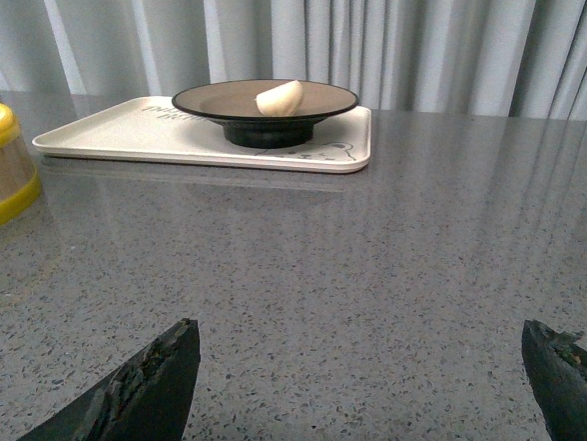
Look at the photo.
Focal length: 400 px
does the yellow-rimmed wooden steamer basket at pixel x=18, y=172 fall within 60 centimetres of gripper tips Yes.
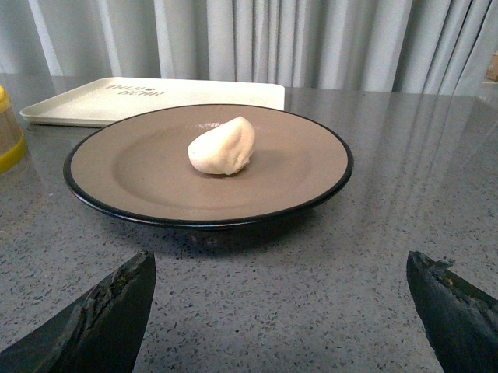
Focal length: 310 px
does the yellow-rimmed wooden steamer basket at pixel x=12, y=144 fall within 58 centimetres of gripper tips Yes.
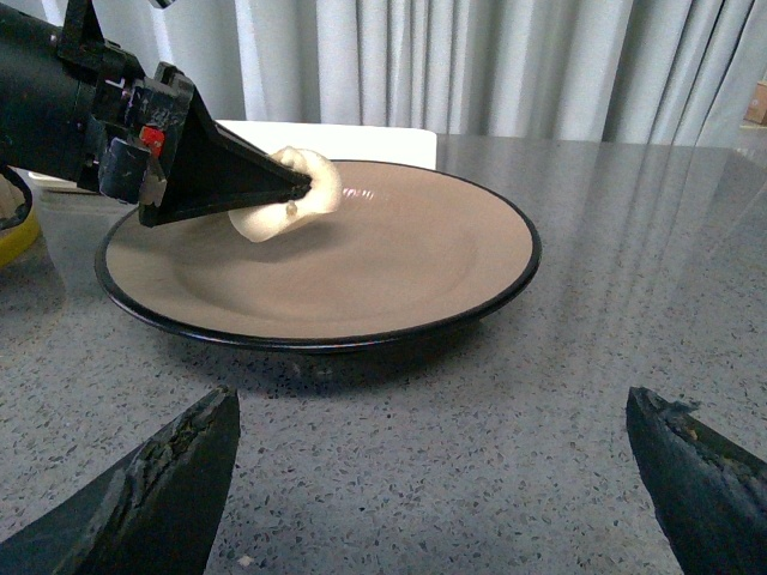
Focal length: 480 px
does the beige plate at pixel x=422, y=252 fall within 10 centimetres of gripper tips No.
